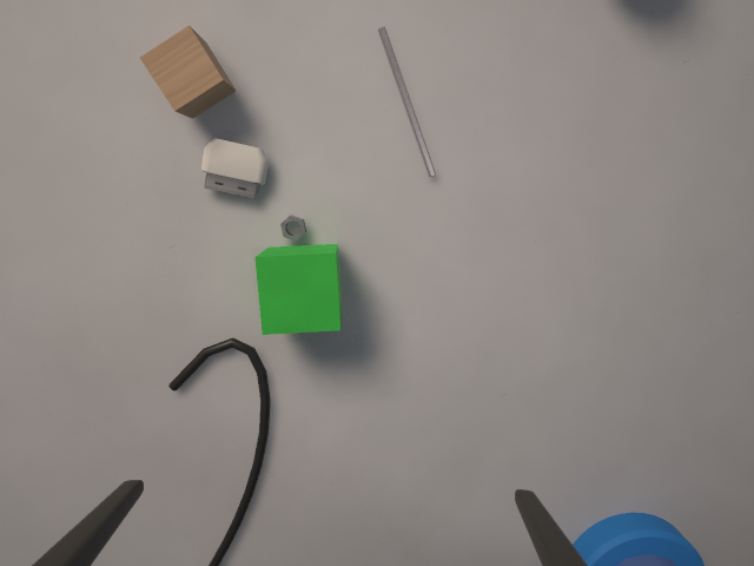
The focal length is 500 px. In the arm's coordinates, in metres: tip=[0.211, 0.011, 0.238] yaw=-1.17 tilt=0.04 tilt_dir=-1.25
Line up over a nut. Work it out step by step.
Nut: at (285, 228)
Going straight down, the gripper lands at: (341, 332)
Gap right in the image ≈ -0.032 m
Gap up in the image ≈ 0.063 m
Image right, in the arm's axes = (cos(yaw), sin(yaw)) = (cos(-1.17), sin(-1.17)) = (0.390, -0.921)
Image up, in the arm's axes = (-sin(yaw), cos(yaw)) = (0.921, 0.390)
Move = gap right · image right + gap up · image up = -0.032 · (0.390, -0.921) + 0.063 · (0.921, 0.390) = (0.046, 0.054) m
Goal = tip + move = (0.211, 0.011) + (0.046, 0.054) = (0.257, 0.065) m
Length of the move = √(0.046² + 0.054²) = 0.071 m
Lined up before moving (within 0.02 m)? 0.071 ≥ 0.02, so no
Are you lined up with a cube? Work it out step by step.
Cube: at (299, 289)
Going straight down, the gripper lands at: (341, 332)
Gap right in the image ≈ -0.021 m
Gap up in the image ≈ 0.035 m
Image right, in the arm's axes = (cos(yaw), sin(yaw)) = (cos(-1.17), sin(-1.17)) = (0.390, -0.921)
Image up, in the arm's axes = (-sin(yaw), cos(yaw)) = (0.921, 0.390)
Move = gap right · image right + gap up · image up = -0.021 · (0.390, -0.921) + 0.035 · (0.921, 0.390) = (0.024, 0.033) m
Goal = tip + move = (0.211, 0.011) + (0.024, 0.033) = (0.235, 0.044) m
Length of the move = √(0.024² + 0.033²) = 0.041 m
Lined up (within 0.02 m)? 0.041 ≥ 0.02, so no
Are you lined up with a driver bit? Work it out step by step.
Driver bit: at (407, 100)
Going straight down, the gripper lands at: (341, 332)
Gap right in the image ≈ 0.033 m
Gap up in the image ≈ 0.134 m
Image right, in the arm's axes = (cos(yaw), sin(yaw)) = (cos(-1.17), sin(-1.17)) = (0.390, -0.921)
Image up, in the arm's axes = (-sin(yaw), cos(yaw)) = (0.921, 0.390)
Move = gap right · image right + gap up · image up = 0.033 · (0.390, -0.921) + 0.134 · (0.921, 0.390) = (0.136, 0.022) m
Goal = tip + move = (0.211, 0.011) + (0.136, 0.022) = (0.347, 0.033) m
Length of the move = √(0.136² + 0.022²) = 0.138 m
Lined up (within 0.02 m)? 0.138 ≥ 0.02, so no
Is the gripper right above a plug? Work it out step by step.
Plug: at (233, 168)
Going straight down, the gripper lands at: (341, 332)
Gap right in the image ≈ -0.060 m
Gap up in the image ≈ 0.095 m
Image right, in the arm's axes = (cos(yaw), sin(yaw)) = (cos(-1.17), sin(-1.17)) = (0.390, -0.921)
Image up, in the arm's axes = (-sin(yaw), cos(yaw)) = (0.921, 0.390)
Move = gap right · image right + gap up · image up = -0.060 · (0.390, -0.921) + 0.095 · (0.921, 0.390) = (0.064, 0.092) m
Goal = tip + move = (0.211, 0.011) + (0.064, 0.092) = (0.275, 0.103) m
Length of the move = √(0.064² + 0.092²) = 0.112 m
Lined up (within 0.02 m)? 0.112 ≥ 0.02, so no
